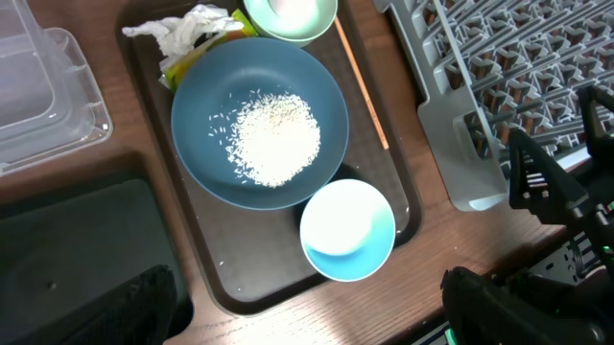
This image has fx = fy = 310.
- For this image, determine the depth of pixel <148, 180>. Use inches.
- 14.3 inches
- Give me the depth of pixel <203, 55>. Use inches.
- 13.7 inches
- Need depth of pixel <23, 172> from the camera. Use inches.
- 13.2 inches
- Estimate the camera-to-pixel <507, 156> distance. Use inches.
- 14.4 inches
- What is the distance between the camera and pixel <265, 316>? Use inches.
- 15.1 inches
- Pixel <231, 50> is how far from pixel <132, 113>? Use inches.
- 5.5 inches
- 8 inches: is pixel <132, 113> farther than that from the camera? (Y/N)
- Y
